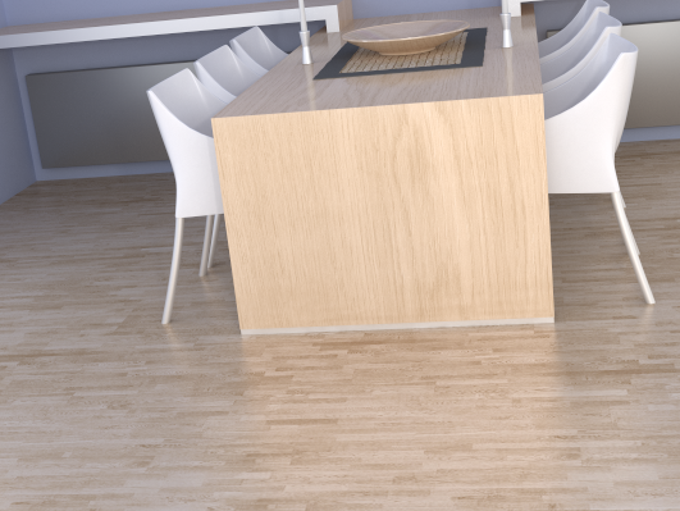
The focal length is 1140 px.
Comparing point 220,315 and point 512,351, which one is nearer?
point 512,351

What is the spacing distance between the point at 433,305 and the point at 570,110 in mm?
732

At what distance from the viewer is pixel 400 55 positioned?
4287 millimetres

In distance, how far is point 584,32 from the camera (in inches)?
178

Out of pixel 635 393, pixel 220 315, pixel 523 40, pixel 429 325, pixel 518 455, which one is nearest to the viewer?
pixel 518 455

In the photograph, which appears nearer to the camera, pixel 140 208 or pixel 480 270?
pixel 480 270

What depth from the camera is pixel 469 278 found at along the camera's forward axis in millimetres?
3514

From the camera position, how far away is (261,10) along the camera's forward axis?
5.27 metres

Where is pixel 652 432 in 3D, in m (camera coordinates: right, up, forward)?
(0.77, -0.43, 2.80)

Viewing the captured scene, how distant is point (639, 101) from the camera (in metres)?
5.48

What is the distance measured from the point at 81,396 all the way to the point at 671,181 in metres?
2.77

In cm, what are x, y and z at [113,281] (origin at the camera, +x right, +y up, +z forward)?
(-87, -10, 437)

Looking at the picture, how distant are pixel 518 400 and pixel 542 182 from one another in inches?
27.8

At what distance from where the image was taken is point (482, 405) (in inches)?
119

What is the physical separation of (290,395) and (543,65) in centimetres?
192

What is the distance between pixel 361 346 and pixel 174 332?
68 cm

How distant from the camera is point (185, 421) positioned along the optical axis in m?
3.12

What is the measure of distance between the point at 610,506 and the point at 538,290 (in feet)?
3.57

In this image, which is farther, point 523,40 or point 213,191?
point 523,40

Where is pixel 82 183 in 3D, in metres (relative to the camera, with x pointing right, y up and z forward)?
(-1.36, 0.38, 6.00)

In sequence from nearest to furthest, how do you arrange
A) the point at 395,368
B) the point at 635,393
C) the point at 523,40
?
the point at 635,393
the point at 395,368
the point at 523,40

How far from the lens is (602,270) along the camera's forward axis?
3917 mm

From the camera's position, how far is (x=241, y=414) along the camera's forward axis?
3.13 m
